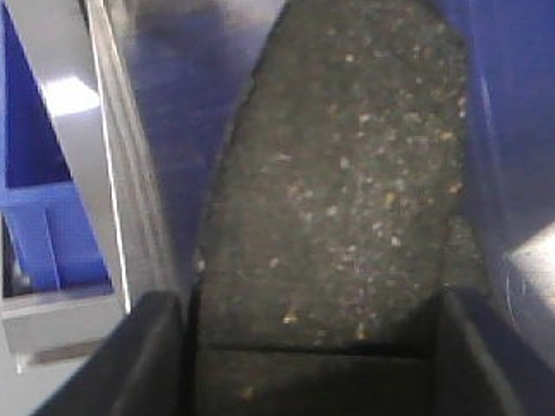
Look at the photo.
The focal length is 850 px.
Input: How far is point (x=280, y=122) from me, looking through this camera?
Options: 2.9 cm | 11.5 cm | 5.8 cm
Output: 11.5 cm
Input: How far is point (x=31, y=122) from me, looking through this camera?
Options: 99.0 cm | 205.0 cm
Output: 99.0 cm
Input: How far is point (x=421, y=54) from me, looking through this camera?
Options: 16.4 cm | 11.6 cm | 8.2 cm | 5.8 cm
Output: 11.6 cm
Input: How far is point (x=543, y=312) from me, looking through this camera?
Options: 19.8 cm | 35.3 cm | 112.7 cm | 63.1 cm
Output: 35.3 cm
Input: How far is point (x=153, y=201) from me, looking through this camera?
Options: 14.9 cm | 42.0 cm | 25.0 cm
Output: 42.0 cm
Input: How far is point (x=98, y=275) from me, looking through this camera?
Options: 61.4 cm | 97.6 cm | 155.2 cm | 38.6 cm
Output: 97.6 cm
